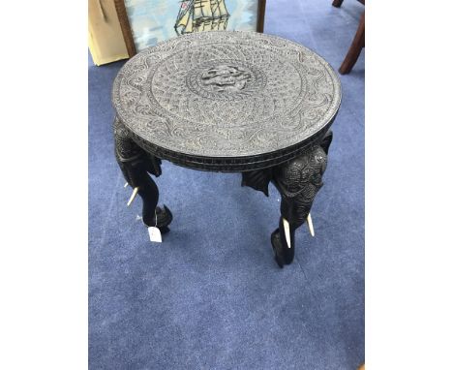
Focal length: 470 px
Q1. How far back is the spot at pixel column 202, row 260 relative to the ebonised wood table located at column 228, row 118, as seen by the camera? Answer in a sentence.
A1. The spot at pixel column 202, row 260 sits 347 mm further back.

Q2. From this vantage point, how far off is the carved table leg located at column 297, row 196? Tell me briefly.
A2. About 1059 mm.

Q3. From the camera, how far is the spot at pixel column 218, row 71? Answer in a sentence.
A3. It's 1121 mm away.

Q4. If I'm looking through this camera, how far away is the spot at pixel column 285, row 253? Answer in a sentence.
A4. Its depth is about 1290 mm.

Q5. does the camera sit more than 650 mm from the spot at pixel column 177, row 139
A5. Yes

